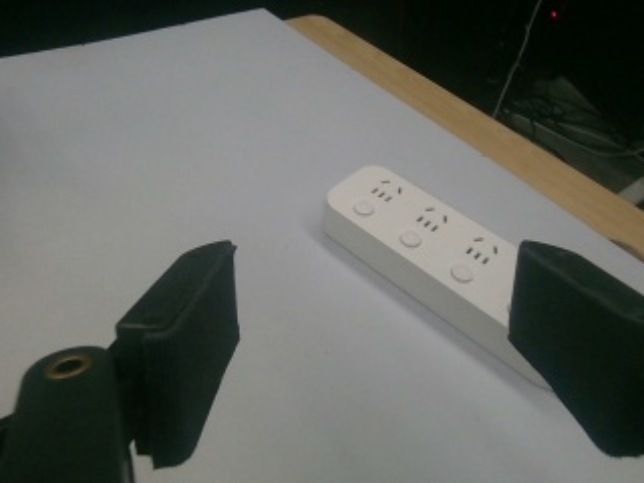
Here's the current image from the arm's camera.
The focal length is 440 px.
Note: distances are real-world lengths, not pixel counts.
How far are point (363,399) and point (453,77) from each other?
1.616 m
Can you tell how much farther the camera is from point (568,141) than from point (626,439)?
1.579 m
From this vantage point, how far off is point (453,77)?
1.632 m
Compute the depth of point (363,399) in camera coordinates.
0.259 m
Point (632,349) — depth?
0.068 m
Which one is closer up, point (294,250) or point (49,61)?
Point (294,250)
